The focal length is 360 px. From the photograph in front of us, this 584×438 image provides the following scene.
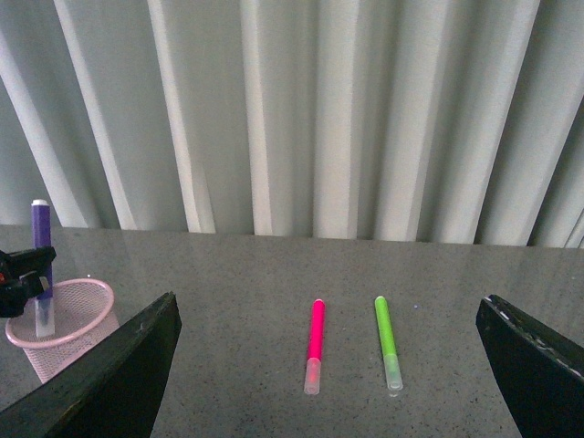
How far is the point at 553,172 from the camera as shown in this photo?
1.897 feet

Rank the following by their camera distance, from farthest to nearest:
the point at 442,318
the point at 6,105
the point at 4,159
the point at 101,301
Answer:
the point at 4,159 > the point at 6,105 > the point at 442,318 > the point at 101,301

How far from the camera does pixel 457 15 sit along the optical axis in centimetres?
47.0

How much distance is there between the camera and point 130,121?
583mm

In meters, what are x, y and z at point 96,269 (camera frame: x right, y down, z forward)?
(-0.311, 0.073, 0.571)

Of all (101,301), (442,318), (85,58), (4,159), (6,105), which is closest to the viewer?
(101,301)

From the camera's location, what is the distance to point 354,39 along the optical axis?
478 mm

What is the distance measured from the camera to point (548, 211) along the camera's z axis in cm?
60.1

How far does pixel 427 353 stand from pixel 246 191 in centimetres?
39.3

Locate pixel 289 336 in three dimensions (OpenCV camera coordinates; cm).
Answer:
(-0.4, 13.8, 44.3)

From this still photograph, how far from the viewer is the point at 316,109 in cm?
56.3

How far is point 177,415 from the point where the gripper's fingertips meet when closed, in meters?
0.327

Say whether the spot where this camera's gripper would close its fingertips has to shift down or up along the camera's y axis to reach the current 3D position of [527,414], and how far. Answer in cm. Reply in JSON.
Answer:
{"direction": "down", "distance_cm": 2.0}

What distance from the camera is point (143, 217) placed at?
2.212 ft

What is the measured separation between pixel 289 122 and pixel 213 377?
38.3 centimetres

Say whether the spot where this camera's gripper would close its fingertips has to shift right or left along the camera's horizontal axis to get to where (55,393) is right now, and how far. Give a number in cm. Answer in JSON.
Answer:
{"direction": "left", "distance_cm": 5.0}

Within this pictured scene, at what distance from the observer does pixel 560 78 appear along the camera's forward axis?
1.579 ft

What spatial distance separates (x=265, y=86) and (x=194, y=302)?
0.321 metres

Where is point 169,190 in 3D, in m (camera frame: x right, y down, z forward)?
(-0.232, -0.063, 0.683)

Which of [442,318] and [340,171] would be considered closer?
[442,318]

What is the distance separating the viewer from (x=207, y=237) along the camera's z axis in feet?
2.127

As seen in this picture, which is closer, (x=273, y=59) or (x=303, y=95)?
(x=273, y=59)

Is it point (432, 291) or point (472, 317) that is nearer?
point (472, 317)

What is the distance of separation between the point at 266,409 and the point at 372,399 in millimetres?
108

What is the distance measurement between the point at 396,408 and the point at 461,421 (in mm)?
61

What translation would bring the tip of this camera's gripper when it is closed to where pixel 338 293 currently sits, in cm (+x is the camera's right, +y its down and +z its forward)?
(5.6, 7.6, 41.3)

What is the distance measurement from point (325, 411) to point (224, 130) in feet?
1.451
